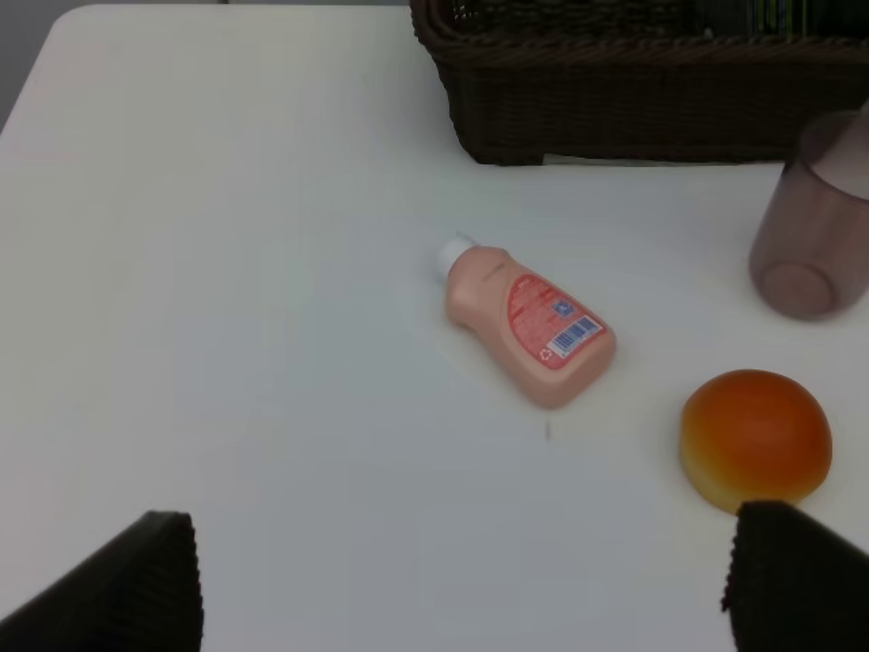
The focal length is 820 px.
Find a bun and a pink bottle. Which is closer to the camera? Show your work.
Bun: at (755, 431), depth ≈ 36.5 cm
Pink bottle: at (553, 345), depth ≈ 40.6 cm
Compare the depths: 36.5 < 40.6
Closer: bun
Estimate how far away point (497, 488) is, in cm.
39.6
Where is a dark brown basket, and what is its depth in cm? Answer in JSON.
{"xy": [568, 78], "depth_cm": 46.4}
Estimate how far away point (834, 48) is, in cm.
43.5
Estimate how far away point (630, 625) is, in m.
0.36
